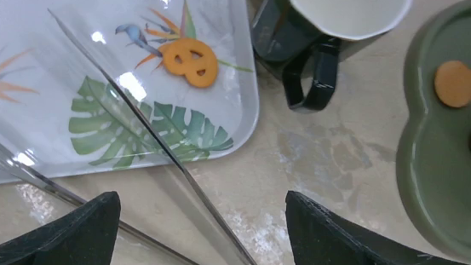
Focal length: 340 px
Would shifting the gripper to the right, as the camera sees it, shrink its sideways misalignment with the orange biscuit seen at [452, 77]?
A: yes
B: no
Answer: A
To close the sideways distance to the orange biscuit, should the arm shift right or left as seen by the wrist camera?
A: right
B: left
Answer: A
